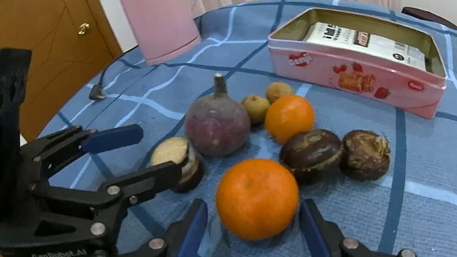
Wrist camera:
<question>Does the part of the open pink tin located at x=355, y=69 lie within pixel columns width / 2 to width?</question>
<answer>Yes.</answer>
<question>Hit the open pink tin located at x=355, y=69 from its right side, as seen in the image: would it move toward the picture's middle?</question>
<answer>Yes.</answer>
